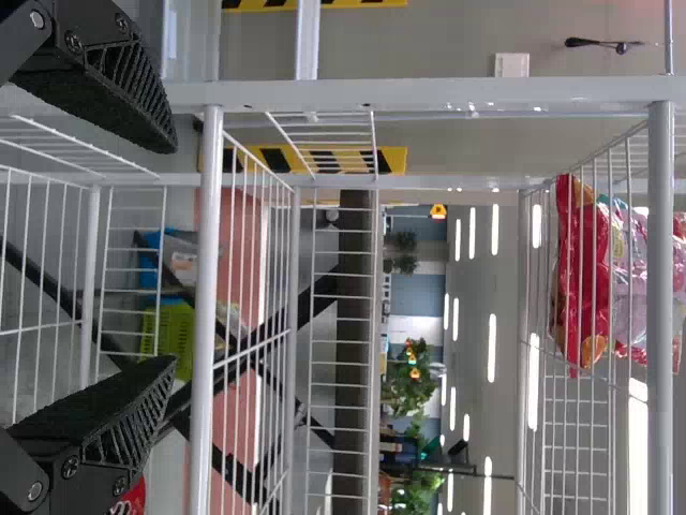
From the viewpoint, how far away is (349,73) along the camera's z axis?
154.9cm

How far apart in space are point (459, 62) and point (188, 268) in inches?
46.19

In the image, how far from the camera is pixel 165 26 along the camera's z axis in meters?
1.297

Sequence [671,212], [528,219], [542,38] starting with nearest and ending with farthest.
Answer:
[671,212]
[528,219]
[542,38]

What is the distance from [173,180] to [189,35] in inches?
45.30

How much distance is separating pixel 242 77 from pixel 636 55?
139.0cm

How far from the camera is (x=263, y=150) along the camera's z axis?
1582 millimetres

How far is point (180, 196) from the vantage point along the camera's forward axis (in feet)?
4.976

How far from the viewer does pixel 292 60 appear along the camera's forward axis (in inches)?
62.16

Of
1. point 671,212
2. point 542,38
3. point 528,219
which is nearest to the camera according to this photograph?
point 671,212

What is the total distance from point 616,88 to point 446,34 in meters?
1.470

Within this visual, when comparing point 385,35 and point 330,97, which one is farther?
point 385,35

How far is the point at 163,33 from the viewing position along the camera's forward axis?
1.292m

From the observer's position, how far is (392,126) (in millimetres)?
1513

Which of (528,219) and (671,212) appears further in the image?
(528,219)

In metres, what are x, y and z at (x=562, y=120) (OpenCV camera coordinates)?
(0.754, -0.455, 1.431)

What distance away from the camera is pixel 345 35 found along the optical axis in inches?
61.59

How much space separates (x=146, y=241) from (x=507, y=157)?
1.212m

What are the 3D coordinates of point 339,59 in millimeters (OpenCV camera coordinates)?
(-11, -721, 1560)

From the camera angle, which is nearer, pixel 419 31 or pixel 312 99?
pixel 312 99

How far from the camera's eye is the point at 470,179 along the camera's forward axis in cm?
49.5

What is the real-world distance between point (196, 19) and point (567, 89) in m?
1.568

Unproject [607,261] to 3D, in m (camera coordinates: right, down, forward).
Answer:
(0.224, 0.007, 0.352)
